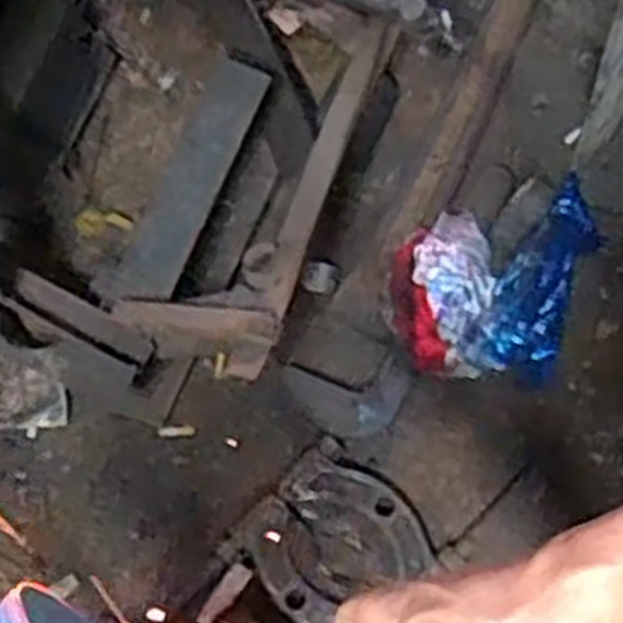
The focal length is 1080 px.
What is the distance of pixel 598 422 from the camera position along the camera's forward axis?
4.313 feet

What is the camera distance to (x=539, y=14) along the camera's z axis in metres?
1.44

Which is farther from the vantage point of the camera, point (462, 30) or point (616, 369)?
point (462, 30)

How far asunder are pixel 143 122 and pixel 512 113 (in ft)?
1.62

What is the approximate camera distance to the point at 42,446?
138.0 cm

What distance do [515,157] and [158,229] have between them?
49.2cm

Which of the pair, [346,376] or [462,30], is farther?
[462,30]

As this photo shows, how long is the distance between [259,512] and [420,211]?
0.44 m

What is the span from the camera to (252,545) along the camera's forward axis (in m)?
1.28

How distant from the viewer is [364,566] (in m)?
1.27

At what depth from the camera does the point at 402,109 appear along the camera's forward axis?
1435 millimetres

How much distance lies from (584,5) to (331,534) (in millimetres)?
743

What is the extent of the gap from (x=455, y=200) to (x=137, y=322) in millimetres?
453

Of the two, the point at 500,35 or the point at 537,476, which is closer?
the point at 537,476

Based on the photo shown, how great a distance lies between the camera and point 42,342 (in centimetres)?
133.6

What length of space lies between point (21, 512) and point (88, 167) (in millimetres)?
457

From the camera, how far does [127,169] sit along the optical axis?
1487mm

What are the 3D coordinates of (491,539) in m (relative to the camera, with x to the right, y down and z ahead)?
(0.217, 0.275, 1.278)

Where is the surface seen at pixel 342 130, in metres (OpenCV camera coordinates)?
(0.036, -0.206, 1.252)

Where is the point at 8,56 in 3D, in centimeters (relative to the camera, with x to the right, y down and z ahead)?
(-39.9, -33.5, 148.1)

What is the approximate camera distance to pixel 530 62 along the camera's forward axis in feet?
4.77
